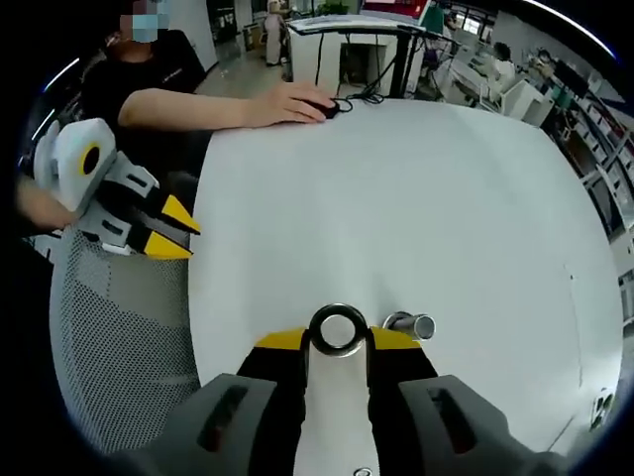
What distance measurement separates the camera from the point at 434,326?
0.386ft

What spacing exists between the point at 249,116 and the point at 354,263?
30.1 centimetres

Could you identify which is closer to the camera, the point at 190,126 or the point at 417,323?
the point at 417,323

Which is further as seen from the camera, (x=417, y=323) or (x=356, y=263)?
(x=356, y=263)

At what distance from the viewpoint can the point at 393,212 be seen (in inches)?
9.31

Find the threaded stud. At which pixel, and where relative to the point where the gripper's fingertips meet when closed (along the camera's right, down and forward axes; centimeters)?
(412, 323), offset (4.4, 0.2, -0.5)

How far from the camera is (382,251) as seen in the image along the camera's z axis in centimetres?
21.5

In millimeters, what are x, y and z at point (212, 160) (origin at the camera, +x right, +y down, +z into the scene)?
(-190, -126, 289)

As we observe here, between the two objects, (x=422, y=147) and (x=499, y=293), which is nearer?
(x=499, y=293)

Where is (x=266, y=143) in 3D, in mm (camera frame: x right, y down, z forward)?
(-97, -149, 299)

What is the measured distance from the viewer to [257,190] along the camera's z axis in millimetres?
255

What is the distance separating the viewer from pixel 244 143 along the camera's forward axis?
303 mm

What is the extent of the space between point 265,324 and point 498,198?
1.213 feet

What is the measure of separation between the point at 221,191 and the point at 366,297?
0.749 feet

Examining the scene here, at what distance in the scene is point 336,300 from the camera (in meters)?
0.193

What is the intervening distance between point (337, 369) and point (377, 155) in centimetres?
27.4

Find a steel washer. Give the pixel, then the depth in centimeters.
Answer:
(337, 330), 18.0 centimeters

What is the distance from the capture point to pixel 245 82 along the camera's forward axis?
2.038 metres

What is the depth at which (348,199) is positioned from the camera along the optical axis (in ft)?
0.804
